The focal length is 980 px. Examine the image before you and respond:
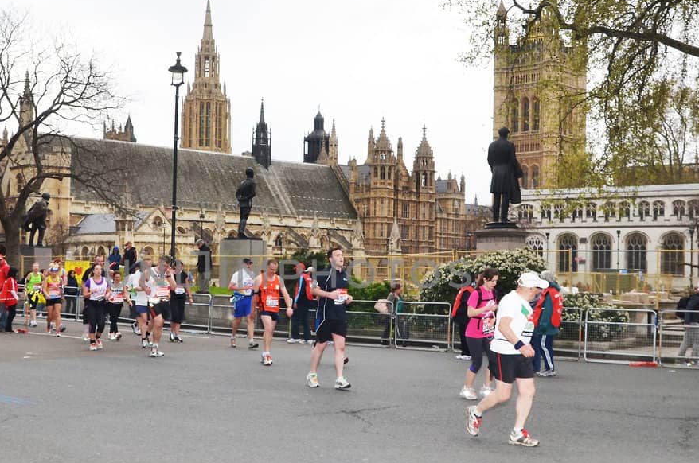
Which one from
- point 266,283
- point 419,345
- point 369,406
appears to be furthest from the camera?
point 419,345

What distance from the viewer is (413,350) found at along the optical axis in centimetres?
2057

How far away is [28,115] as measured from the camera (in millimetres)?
47595

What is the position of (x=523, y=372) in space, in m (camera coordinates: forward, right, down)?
(8.71, 1.53, 1.25)

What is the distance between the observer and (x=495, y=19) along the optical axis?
22.3 m

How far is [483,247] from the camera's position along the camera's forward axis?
2514 centimetres

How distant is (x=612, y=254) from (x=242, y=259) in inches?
1856

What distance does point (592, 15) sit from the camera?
64.4 feet

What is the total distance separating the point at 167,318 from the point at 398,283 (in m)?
7.40

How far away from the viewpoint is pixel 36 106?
41.7 metres

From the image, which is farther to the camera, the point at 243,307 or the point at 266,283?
the point at 243,307

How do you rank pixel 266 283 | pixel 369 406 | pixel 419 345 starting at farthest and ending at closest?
pixel 419 345 → pixel 266 283 → pixel 369 406

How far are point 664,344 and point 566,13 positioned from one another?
7340mm

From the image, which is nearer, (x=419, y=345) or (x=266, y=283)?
(x=266, y=283)

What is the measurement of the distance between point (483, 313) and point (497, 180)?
45.2ft

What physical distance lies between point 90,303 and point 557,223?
5994 cm

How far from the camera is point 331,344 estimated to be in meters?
22.2

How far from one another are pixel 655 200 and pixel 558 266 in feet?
119

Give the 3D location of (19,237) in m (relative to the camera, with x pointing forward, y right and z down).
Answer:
(49.47, -17.04, 0.30)

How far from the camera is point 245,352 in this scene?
1806cm

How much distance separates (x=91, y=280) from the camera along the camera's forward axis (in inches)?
711

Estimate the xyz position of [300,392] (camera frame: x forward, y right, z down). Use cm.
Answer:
(1197, -61, 199)
